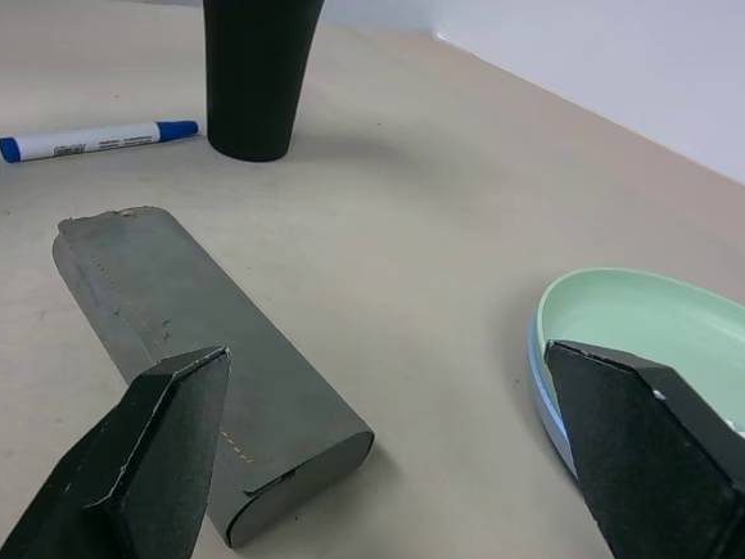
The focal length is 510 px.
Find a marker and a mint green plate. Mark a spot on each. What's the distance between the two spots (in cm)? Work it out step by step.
Marker: pixel (18, 148), depth ≈ 29.1 cm
Mint green plate: pixel (658, 318), depth ≈ 28.5 cm
Difference across the image ≈ 37.9 cm
Depth difference = 29.1 − 28.5 = 0.6 cm
Straight-line distance = √(difference across the image² + depth difference²) = √(37.9² + 0.6²) = 37.9 cm
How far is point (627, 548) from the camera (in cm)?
7.6
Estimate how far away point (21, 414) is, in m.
0.179
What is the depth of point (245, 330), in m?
0.187
